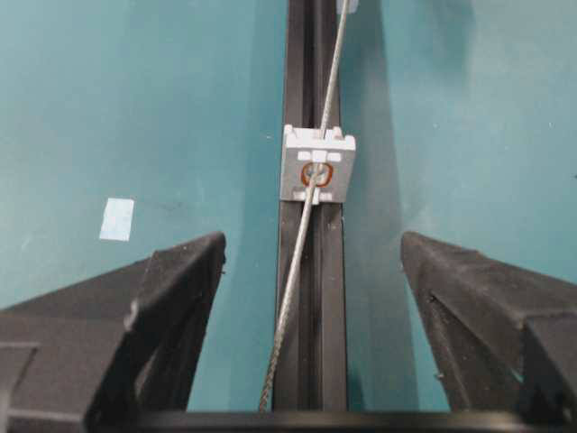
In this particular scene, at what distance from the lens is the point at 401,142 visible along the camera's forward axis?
0.799ft

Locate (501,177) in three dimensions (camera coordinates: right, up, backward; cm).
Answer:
(8.7, 1.9, -23.7)

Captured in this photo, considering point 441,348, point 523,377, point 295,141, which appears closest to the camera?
point 523,377

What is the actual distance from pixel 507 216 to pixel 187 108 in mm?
136

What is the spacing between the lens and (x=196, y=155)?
23.4 centimetres

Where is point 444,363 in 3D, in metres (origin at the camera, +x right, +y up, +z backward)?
(0.035, -0.030, -0.129)

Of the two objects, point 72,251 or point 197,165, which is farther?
point 197,165

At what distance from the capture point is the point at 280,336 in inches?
6.14

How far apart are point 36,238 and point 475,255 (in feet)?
0.516

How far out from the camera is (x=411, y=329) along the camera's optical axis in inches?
7.93

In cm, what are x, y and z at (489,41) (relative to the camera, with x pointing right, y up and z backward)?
(9.7, 8.7, -27.7)

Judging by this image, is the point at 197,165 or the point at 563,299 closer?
the point at 563,299

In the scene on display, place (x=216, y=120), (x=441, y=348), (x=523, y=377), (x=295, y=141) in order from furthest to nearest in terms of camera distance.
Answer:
(x=216, y=120) → (x=295, y=141) → (x=441, y=348) → (x=523, y=377)

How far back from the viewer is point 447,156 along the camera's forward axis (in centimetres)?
24.1

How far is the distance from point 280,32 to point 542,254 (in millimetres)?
150

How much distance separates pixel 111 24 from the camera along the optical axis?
10.64 inches

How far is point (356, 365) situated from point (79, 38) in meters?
0.189

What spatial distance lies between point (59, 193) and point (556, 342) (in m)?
0.189

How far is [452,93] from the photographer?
25.9cm

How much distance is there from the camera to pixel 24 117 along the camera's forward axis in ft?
0.787

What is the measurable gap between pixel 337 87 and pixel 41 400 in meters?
0.155

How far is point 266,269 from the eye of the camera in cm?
21.0

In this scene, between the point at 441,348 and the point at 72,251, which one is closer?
the point at 441,348
